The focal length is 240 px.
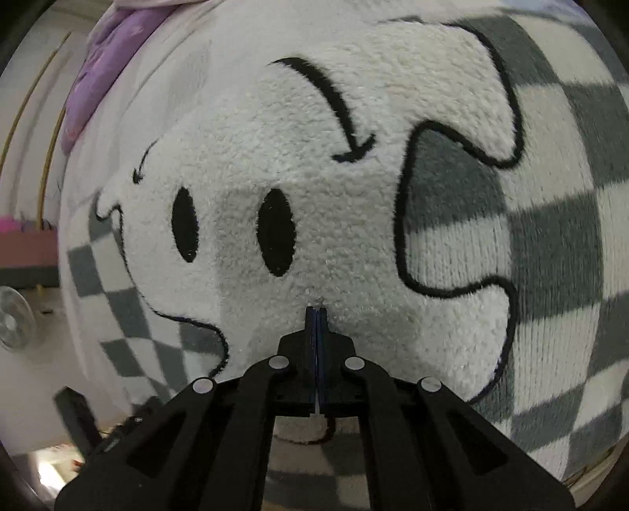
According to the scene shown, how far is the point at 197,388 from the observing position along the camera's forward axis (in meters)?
0.06

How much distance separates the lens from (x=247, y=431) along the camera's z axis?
0.152 ft

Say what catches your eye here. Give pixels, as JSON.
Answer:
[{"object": "small fan", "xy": [13, 322]}]

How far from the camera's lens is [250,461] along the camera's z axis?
37 mm
